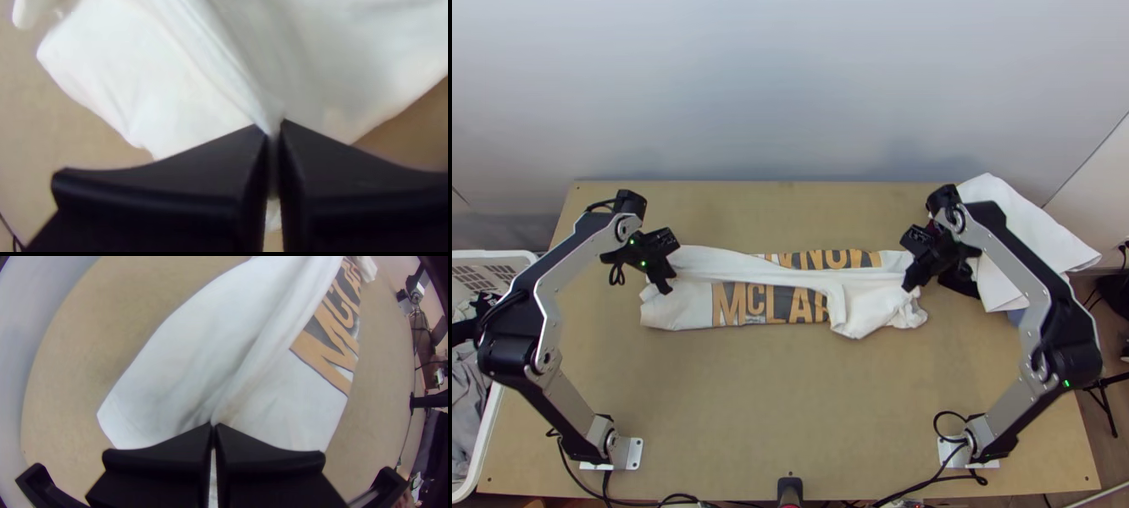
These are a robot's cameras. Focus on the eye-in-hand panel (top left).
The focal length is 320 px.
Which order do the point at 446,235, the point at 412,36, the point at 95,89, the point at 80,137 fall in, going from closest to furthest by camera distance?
the point at 446,235 → the point at 412,36 → the point at 95,89 → the point at 80,137

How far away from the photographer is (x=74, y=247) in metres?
0.039

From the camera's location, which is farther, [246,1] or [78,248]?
[246,1]

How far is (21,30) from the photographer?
241 mm

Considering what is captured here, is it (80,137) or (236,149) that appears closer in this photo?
(236,149)

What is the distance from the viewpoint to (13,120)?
277mm

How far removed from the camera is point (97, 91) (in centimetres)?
16.0

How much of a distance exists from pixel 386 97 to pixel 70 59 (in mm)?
163

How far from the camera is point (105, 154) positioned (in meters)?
0.235

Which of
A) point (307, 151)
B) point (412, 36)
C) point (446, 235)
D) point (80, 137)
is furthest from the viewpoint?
point (80, 137)

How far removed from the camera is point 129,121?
0.545ft

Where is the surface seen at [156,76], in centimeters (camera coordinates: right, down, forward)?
(-3.3, -2.2, 14.9)

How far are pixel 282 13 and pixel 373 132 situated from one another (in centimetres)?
9.0

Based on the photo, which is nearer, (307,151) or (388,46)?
(307,151)

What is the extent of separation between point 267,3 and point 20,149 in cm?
29.8

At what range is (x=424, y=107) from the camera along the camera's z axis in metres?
0.150

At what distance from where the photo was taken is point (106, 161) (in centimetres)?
23.7

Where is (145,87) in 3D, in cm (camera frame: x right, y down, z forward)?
(-4.0, -1.7, 15.4)

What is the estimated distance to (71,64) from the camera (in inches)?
6.29

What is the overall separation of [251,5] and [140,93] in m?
0.071

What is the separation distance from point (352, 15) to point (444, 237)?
0.103 m

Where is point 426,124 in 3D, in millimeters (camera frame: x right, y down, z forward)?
(113, 5, 152)
